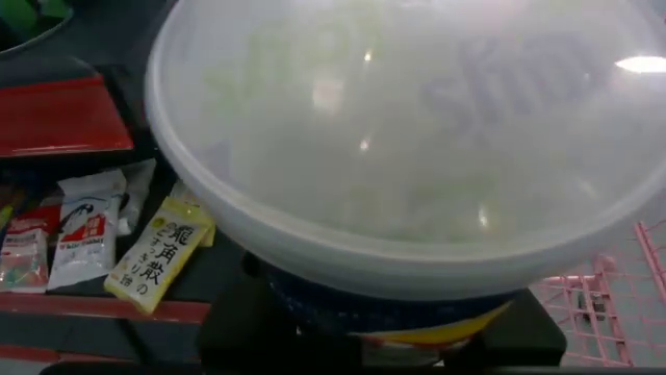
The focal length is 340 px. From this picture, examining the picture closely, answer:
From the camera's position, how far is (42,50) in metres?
0.194

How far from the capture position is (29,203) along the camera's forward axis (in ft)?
2.449

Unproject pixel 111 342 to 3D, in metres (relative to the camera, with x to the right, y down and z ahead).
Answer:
(-0.629, 0.438, 0.975)

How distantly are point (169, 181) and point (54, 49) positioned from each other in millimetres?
562

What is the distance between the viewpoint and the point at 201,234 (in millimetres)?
597

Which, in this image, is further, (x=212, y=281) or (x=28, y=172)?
(x=28, y=172)

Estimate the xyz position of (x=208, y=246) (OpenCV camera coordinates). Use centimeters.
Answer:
(-21.9, 10.2, 60.9)

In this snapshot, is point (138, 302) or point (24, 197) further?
point (24, 197)

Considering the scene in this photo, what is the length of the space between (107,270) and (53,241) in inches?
6.01

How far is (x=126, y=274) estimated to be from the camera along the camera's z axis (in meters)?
0.577

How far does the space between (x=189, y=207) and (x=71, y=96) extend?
482 mm

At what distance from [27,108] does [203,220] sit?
0.438 metres

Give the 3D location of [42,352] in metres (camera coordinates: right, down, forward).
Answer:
(-0.859, 0.485, 1.014)

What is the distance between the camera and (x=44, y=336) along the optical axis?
1.033 meters

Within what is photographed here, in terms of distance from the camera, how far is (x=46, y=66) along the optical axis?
18.3 centimetres

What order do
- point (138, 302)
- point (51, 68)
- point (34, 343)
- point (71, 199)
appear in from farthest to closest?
point (34, 343)
point (71, 199)
point (138, 302)
point (51, 68)

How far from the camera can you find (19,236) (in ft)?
2.193

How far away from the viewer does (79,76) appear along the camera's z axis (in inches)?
6.99

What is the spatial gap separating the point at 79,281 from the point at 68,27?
56.9 centimetres

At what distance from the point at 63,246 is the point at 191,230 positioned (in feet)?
0.833

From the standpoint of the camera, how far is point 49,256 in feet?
2.140

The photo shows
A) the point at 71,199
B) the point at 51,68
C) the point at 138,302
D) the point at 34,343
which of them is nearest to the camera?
the point at 51,68
